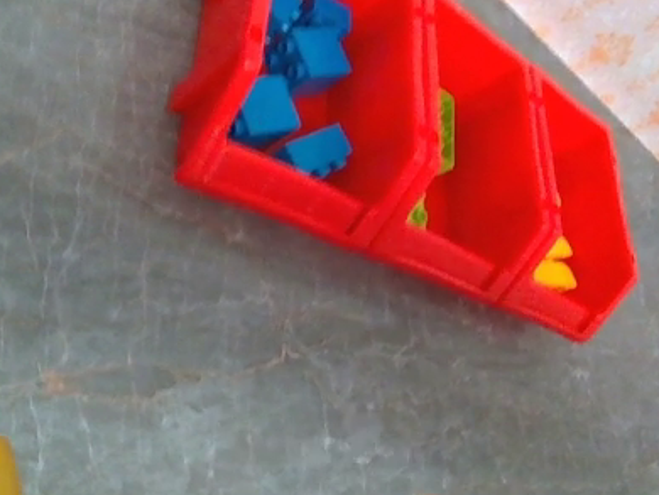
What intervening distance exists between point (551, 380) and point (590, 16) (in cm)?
42.5

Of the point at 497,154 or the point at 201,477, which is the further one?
the point at 497,154

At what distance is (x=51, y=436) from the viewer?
268 mm

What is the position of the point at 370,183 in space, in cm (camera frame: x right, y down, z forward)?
(2.4, -3.7, 38.0)

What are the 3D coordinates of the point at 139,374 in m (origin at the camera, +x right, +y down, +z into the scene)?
(-0.085, 0.057, 0.301)

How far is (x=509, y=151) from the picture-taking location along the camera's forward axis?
1.567ft

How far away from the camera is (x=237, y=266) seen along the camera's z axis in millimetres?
355

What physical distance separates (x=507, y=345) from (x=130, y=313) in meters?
0.302

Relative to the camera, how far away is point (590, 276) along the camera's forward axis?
0.534 metres

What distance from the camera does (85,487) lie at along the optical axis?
0.272m

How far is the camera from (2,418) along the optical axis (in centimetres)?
25.8

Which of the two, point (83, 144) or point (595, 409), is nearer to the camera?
point (83, 144)

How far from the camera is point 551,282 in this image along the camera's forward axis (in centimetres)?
50.3

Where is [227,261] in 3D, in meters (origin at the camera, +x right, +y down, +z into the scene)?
(-0.054, 0.007, 0.351)

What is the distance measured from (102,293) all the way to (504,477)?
0.301 meters

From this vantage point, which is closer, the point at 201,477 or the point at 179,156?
the point at 201,477

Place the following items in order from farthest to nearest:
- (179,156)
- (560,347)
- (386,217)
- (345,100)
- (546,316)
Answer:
(560,347)
(546,316)
(345,100)
(386,217)
(179,156)

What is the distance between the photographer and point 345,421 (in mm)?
374

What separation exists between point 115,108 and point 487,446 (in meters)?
0.319

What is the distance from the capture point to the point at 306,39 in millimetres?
393

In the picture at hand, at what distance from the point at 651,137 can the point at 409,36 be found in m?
0.595

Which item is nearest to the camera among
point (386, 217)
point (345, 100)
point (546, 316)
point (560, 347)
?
point (386, 217)

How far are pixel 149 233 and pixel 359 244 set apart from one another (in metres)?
0.116
